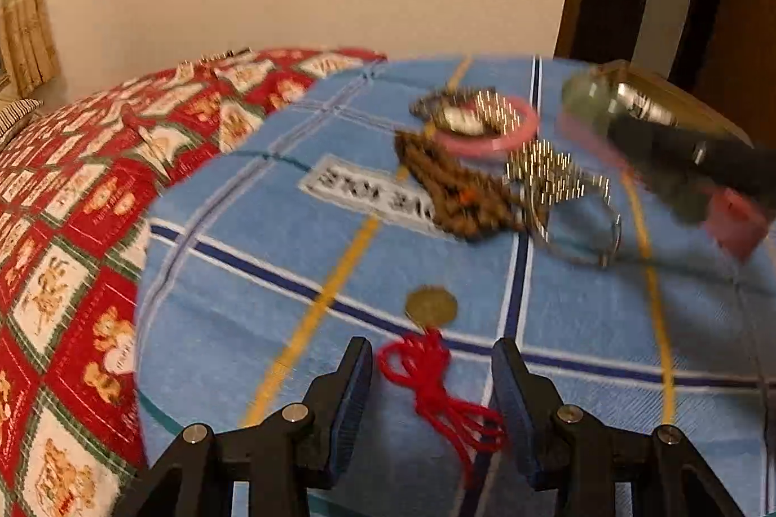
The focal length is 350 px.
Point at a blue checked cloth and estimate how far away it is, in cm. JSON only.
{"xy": [256, 264], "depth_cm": 14.1}
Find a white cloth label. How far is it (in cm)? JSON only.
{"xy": [369, 196], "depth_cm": 18.9}
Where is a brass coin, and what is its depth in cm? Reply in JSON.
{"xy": [431, 306], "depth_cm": 14.4}
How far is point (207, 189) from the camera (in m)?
0.161
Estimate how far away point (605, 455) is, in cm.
6.0
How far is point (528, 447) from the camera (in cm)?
7.1
